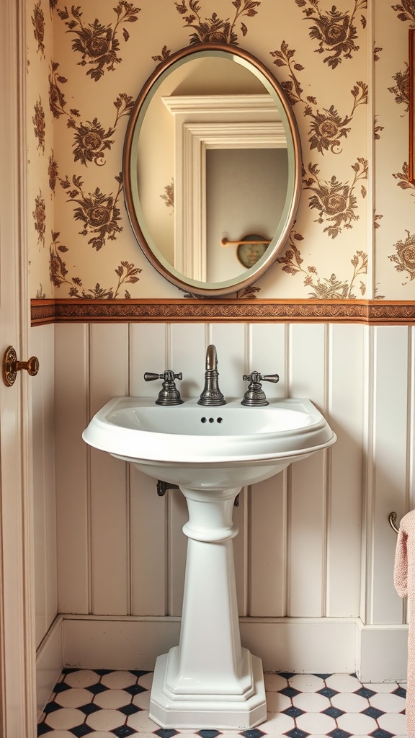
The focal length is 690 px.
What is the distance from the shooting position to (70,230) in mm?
2053

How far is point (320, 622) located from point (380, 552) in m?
0.29

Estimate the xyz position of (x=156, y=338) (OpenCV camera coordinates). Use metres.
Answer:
(-0.15, -0.09, 2.06)

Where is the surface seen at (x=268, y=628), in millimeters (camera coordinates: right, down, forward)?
(185, 789, 2090)

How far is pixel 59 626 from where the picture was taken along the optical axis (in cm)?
210

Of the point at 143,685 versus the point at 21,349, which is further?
the point at 143,685

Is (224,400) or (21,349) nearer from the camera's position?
(21,349)

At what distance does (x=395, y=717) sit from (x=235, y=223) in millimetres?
1432

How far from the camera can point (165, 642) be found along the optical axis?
2.10 metres

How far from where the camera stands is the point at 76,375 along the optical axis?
2.08m

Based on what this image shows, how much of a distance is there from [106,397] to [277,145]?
892 millimetres

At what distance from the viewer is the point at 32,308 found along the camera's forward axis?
5.94ft

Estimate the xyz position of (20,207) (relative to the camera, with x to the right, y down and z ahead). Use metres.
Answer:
(-0.40, -0.34, 1.46)

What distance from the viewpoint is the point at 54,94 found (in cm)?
202

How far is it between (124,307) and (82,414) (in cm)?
35

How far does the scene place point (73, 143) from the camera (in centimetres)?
203

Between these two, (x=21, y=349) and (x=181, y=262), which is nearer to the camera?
(x=21, y=349)

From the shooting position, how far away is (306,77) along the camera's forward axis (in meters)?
1.99

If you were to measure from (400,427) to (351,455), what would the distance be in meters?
0.17

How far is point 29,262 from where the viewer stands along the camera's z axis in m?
1.79

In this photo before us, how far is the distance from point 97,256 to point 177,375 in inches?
17.1
